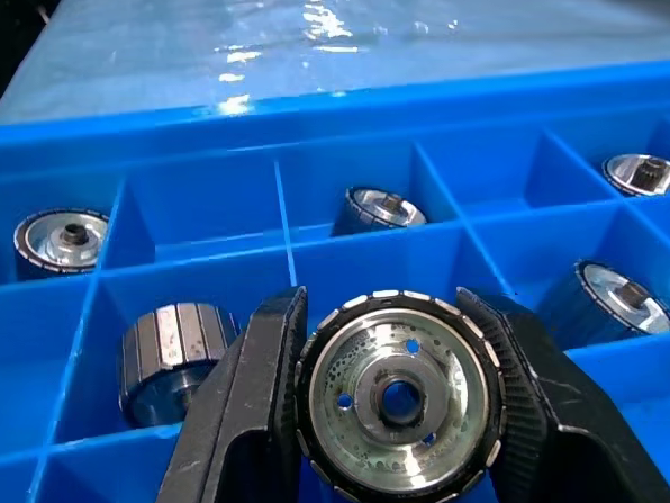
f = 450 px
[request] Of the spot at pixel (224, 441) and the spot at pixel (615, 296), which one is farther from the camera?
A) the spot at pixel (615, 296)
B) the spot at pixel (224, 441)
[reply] A
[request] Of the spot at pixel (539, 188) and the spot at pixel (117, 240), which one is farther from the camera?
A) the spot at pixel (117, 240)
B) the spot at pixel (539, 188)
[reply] B
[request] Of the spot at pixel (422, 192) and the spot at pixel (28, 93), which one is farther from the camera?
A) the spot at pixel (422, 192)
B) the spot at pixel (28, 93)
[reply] B
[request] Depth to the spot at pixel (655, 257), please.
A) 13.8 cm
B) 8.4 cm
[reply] A
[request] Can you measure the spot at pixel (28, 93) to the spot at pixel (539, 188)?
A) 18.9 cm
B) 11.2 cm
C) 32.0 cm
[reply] C
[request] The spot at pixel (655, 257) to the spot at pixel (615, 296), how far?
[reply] 2.0 cm.
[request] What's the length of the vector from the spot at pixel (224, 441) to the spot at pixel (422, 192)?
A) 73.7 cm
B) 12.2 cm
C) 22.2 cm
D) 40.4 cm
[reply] B
